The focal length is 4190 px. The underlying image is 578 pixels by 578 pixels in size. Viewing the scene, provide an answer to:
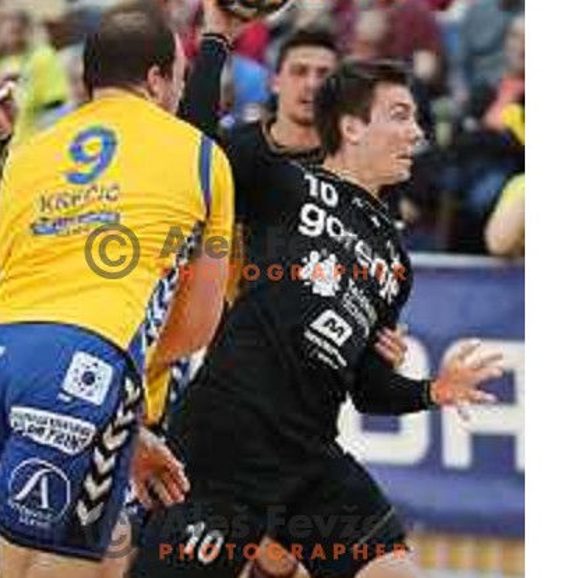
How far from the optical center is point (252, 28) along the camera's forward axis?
12.6 meters

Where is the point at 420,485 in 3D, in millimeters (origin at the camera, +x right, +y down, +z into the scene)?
(465, 692, 14786)

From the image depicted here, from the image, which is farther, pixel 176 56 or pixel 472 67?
pixel 472 67

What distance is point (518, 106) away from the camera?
13035 millimetres

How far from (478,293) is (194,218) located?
370 cm

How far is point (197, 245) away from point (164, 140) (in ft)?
1.01

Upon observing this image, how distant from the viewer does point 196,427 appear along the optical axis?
11728 millimetres

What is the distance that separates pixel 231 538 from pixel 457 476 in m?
3.05

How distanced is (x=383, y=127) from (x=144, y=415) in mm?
1306

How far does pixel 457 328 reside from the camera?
47.1ft

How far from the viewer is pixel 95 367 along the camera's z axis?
10451mm

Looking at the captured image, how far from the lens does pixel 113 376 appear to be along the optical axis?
1048cm

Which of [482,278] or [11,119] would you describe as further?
[482,278]

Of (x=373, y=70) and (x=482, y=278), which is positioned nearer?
(x=373, y=70)

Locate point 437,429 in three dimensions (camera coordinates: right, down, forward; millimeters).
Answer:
(516, 487, 14550)

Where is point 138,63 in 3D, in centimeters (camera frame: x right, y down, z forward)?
(-40, -60, 1112)

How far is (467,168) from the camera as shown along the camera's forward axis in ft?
44.5

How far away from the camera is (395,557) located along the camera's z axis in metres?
11.5

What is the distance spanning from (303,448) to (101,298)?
1.32 metres

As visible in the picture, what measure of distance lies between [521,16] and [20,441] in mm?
3131

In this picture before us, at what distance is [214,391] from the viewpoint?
11.8 m
